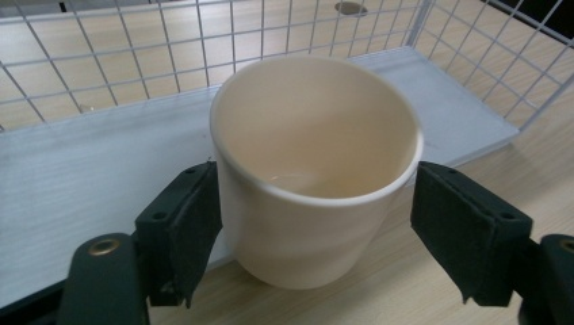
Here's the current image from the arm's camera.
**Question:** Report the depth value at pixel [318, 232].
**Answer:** Approximately 10.6 centimeters.

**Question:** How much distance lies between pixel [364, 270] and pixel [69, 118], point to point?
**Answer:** ~23.9 centimeters

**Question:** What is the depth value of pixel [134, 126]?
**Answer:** Depth: 22.2 centimeters.

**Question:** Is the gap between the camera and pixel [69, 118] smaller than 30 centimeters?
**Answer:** Yes.

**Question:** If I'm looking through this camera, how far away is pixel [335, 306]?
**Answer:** The camera is 17.0 centimeters from pixel [335, 306].

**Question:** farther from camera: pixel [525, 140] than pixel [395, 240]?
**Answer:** Yes.

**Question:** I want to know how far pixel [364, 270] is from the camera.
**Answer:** I'd say 18.5 centimeters.

